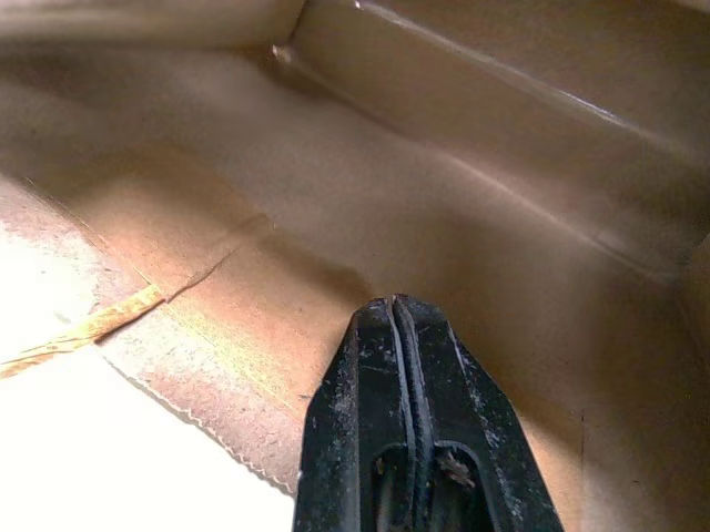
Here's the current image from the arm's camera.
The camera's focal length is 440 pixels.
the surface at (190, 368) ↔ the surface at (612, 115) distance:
19.4 centimeters.
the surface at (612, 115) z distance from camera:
18.5 centimeters.
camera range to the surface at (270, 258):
12.2 centimeters.
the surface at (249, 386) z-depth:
9.1 centimeters.
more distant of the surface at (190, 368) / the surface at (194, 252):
The surface at (194, 252).
